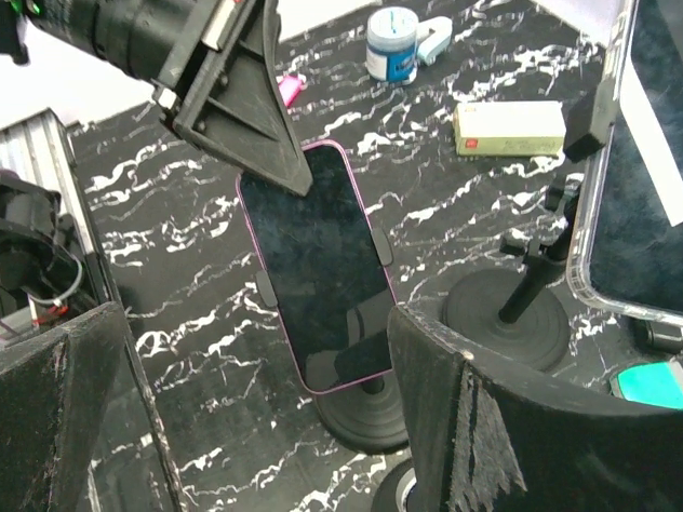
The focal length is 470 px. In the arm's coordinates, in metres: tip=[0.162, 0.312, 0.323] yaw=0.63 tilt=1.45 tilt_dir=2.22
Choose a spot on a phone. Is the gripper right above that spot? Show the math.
Phone: pixel (320, 250)
Where the gripper would land: (325, 470)
Offset right in the image ≈ 0.018 m
Offset up in the image ≈ 0.092 m
Image right, in the arm's axes = (cos(yaw), sin(yaw)) = (cos(0.63), sin(0.63)) = (0.808, 0.589)
Image up, in the arm's axes = (-sin(yaw), cos(yaw)) = (-0.589, 0.808)
Move = offset right × image right + offset up × image up = 0.018 × (0.808, 0.589) + 0.092 × (-0.589, 0.808) = (-0.040, 0.085) m
New position = tip + move = (0.162, 0.312) + (-0.040, 0.085) = (0.122, 0.397) m
Length of the move = √((-0.040)² + 0.085²) = 0.094 m
Lined up (within 0.02 m)? 0.094 ≥ 0.02, so no
